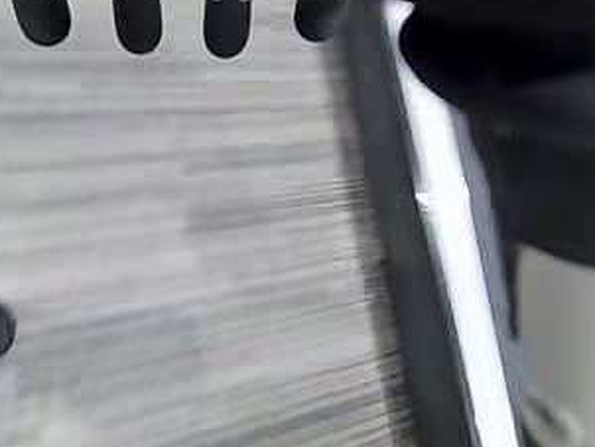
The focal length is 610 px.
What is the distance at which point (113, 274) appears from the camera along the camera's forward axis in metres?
0.662

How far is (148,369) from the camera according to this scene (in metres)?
0.673

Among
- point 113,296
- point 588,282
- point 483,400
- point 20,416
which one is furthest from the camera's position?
point 483,400

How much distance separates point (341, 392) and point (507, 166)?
2.592ft

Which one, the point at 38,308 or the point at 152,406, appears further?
the point at 152,406

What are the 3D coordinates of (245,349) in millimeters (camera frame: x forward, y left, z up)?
(743, 64, -149)

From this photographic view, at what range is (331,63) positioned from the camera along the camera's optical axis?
34.23 inches

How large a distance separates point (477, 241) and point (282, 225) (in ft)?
0.754

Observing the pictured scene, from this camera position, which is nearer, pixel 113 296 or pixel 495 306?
pixel 113 296

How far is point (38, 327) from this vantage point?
613 mm

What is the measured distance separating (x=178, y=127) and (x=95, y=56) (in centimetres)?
12.6

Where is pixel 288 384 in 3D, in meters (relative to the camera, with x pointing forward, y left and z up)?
(0.772, 0.013, -0.196)

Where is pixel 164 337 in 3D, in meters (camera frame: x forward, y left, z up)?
(0.687, 0.150, -0.128)

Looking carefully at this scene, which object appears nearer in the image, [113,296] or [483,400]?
[113,296]

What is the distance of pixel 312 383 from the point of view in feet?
2.600

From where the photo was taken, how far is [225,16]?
0.172m

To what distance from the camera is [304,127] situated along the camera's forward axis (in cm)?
83.1

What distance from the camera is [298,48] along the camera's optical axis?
839mm

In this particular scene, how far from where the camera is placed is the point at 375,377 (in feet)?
2.793

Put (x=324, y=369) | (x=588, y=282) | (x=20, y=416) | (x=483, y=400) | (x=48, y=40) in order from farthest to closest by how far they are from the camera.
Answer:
(x=324, y=369), (x=483, y=400), (x=20, y=416), (x=48, y=40), (x=588, y=282)

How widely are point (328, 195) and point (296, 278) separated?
124 millimetres

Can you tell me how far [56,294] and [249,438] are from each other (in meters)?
0.282

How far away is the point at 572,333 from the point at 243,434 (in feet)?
2.329
